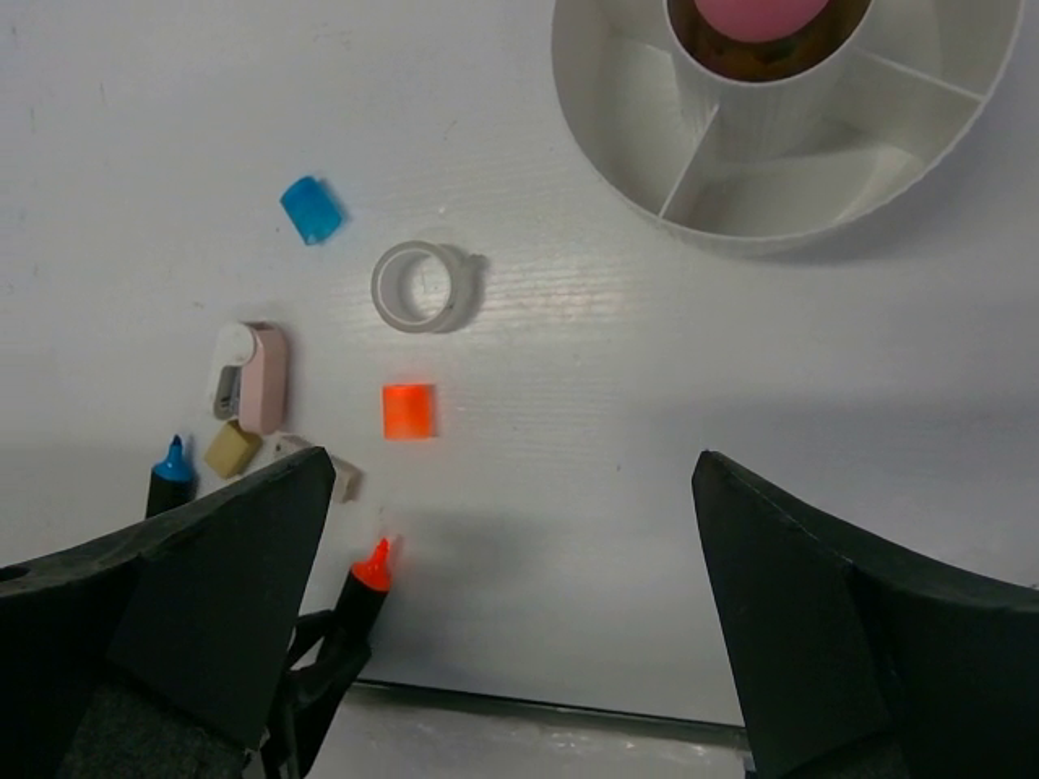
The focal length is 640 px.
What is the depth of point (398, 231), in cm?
35.9
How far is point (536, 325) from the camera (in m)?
0.340
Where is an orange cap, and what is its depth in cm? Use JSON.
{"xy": [406, 401], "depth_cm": 36.0}
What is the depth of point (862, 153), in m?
0.260
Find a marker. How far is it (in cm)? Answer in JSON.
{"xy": [171, 487], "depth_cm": 41.0}
